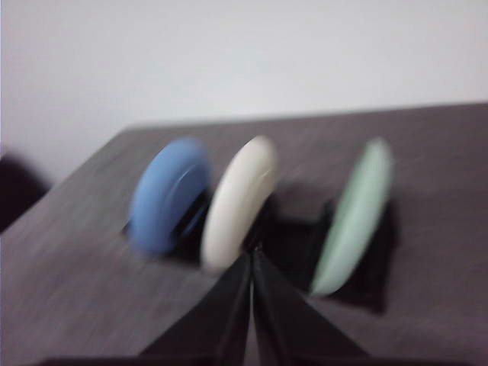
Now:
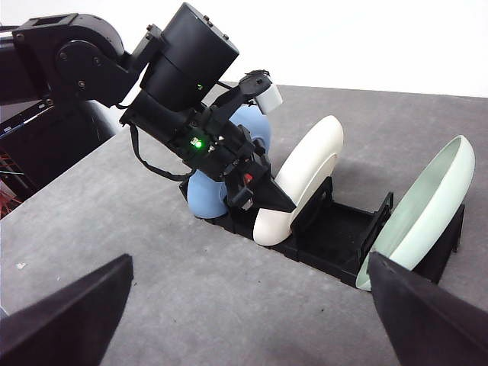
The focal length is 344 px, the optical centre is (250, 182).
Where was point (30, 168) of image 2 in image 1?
out of view
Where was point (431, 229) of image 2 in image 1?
[362, 223]
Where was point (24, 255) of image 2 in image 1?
out of view
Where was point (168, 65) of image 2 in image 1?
moved
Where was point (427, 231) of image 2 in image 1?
[358, 226]
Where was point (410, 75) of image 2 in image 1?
[331, 95]
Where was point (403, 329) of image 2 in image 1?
on the gripper
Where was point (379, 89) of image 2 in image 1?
[307, 111]
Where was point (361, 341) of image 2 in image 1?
hidden
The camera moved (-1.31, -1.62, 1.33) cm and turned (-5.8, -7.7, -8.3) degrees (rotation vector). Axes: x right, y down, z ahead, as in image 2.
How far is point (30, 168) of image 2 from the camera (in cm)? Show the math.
Same point in image 1: out of view, so can't triangulate
Depth by eye ~ 157.3 cm
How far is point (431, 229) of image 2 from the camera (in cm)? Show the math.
Same point in image 1: (362, 223)
Lens distortion: small
Without the rotation = (362, 223) rotated by (5.8, 7.7, 8.3) degrees = (409, 209)
Shift in x = 409 - 431 = -22 px
Pixels from centre = 409 - 250 = 159 px
Depth = (focal length * move right - pixels from centre * move ahead) / shift = (344 * (-1.31) - 159 * 1.33) / (-22) = (-450.64 - 211.47) / (-22) = -662.11 / (-22) = 30.1 cm
